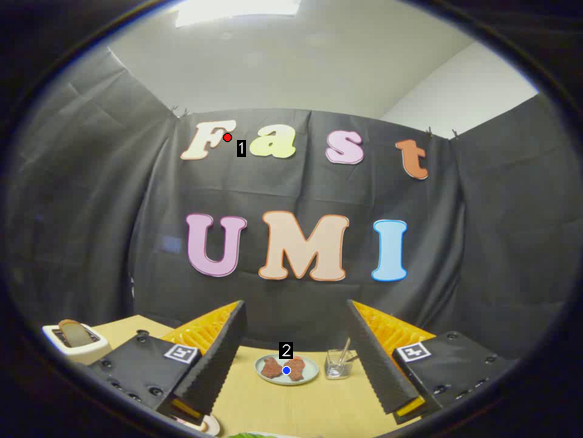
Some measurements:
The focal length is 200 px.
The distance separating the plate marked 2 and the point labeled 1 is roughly 1198 millimeters.
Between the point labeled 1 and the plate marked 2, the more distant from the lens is the point labeled 1.
